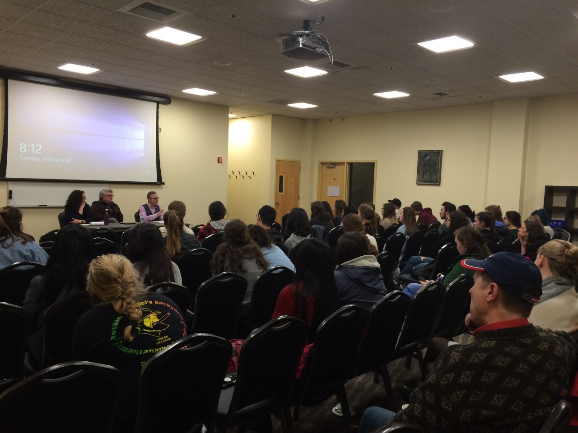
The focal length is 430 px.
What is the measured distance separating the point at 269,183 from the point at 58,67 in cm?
567

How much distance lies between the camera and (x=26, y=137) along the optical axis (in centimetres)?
754

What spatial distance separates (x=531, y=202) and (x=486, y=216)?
410 cm

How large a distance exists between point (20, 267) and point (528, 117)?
29.2 ft

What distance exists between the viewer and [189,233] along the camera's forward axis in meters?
4.33

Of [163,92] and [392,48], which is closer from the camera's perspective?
[392,48]

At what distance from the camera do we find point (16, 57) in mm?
6539

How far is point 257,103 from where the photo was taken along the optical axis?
32.6 feet

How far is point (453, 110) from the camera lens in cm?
965

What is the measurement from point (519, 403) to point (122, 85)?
8767 mm

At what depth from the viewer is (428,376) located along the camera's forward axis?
1314 millimetres

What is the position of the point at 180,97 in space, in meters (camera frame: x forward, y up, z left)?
(9.42, 2.60, 2.36)

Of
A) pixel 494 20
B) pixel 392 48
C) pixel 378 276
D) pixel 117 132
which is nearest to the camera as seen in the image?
pixel 378 276

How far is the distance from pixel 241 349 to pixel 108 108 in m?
7.96

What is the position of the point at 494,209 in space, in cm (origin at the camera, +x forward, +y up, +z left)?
(654, 11, -310)

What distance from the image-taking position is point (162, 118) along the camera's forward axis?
9.35 metres

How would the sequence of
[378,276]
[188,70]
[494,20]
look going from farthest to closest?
[188,70], [494,20], [378,276]

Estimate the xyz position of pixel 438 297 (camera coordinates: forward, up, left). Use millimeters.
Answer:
(2844, -535, -982)

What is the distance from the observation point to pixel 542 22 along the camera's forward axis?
4.52 m

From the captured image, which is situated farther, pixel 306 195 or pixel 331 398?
pixel 306 195

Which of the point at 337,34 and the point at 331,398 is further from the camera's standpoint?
the point at 337,34

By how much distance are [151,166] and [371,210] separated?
17.5 ft

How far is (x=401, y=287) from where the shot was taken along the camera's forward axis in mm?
4852
